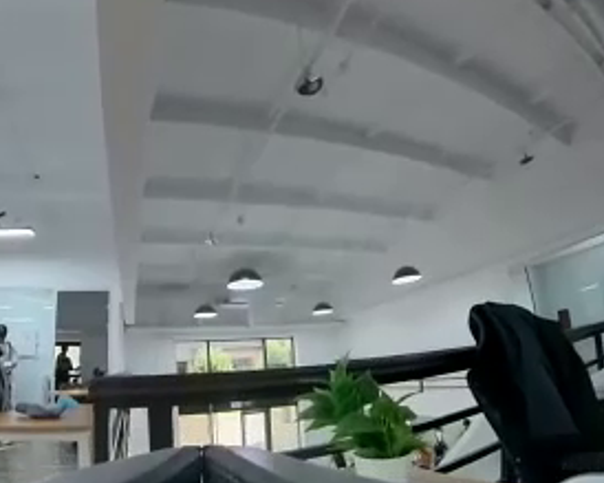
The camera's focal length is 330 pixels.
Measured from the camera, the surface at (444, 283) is 269.9 in away.
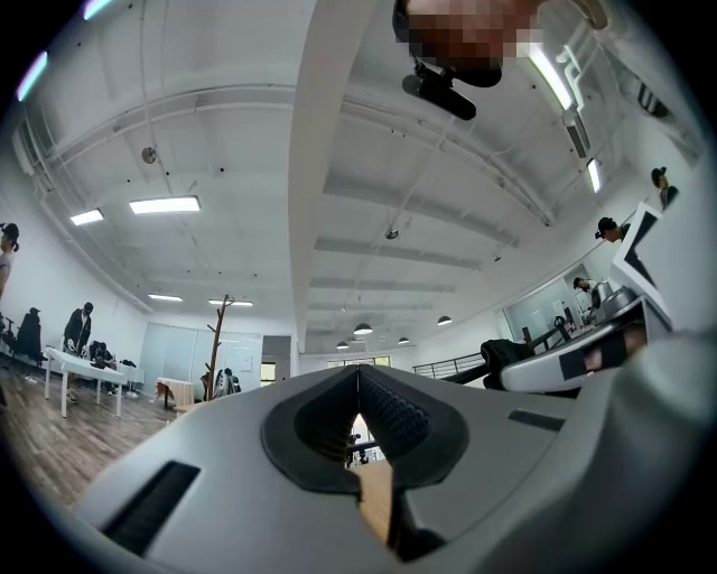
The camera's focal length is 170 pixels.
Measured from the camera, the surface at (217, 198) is 86.5 in away.
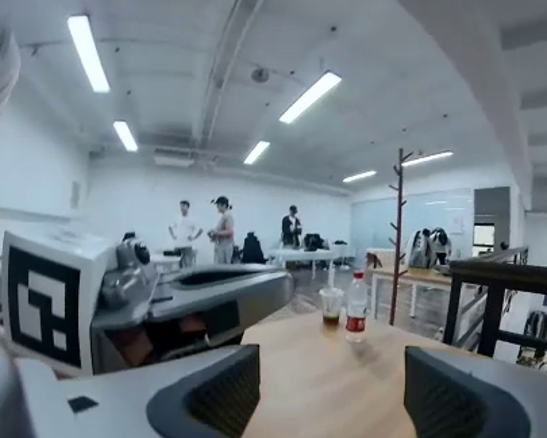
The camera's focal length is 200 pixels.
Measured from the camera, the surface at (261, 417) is 11.2 in away.
